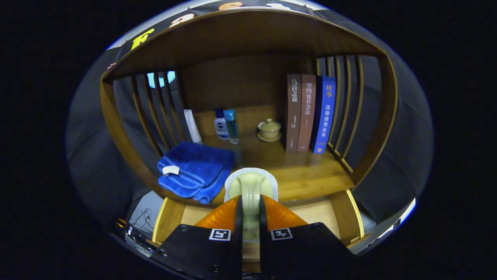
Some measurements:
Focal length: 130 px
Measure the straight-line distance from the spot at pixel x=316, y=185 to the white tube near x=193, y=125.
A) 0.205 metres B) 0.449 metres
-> B)
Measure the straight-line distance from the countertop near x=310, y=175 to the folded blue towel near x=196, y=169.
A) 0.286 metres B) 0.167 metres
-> A)
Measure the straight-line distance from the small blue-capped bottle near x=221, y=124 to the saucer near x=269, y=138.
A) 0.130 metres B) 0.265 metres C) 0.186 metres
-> C)
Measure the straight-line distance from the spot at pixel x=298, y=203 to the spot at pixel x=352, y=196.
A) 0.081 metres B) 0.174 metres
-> B)
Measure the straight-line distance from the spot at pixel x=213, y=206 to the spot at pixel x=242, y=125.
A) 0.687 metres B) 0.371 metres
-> B)
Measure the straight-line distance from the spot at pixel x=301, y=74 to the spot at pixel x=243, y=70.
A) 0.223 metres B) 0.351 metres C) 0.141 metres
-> A)
